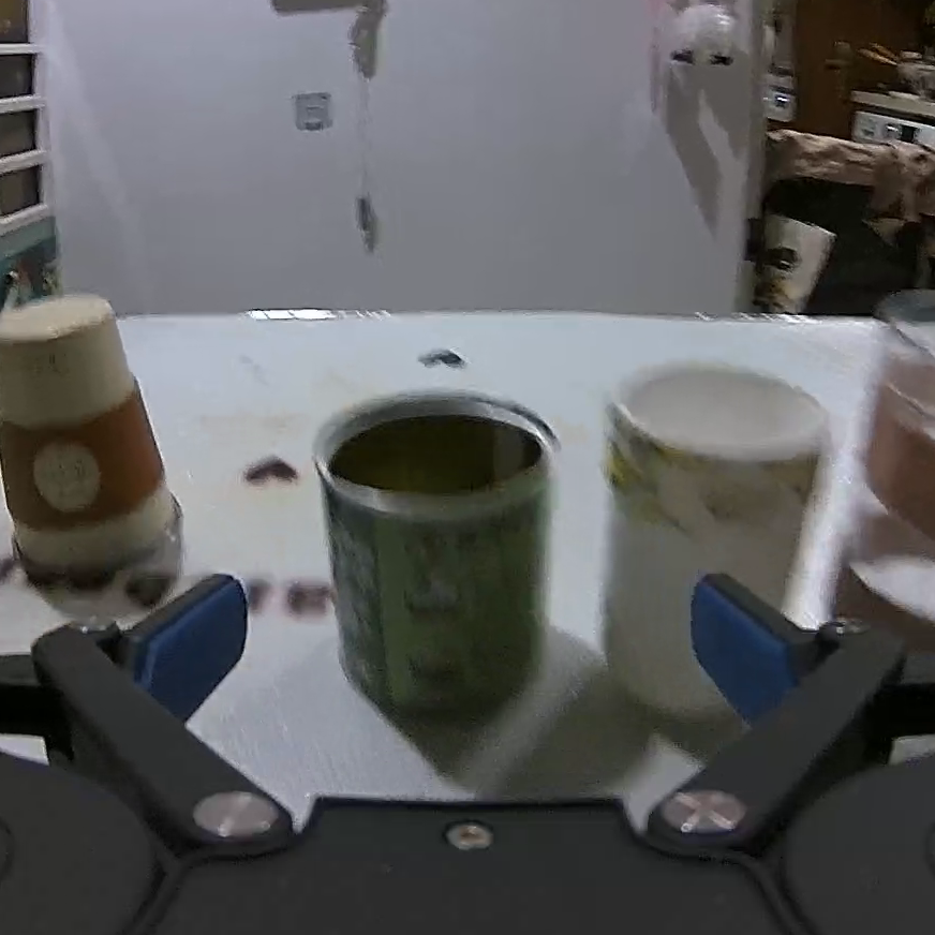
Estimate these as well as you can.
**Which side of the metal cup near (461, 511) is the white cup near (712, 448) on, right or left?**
right

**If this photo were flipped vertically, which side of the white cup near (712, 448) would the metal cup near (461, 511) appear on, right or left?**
left

